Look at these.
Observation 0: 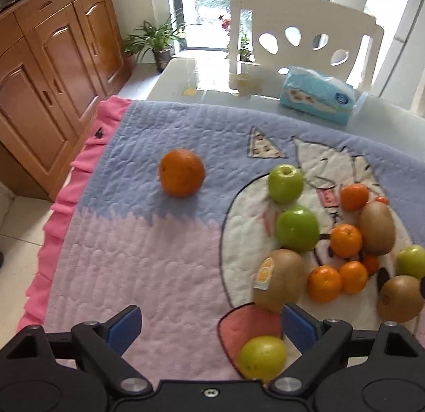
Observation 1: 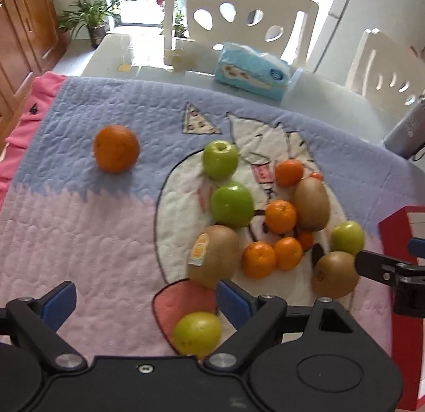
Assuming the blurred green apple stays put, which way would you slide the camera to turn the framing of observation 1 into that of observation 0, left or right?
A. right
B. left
B
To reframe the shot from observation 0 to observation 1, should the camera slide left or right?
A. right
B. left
A
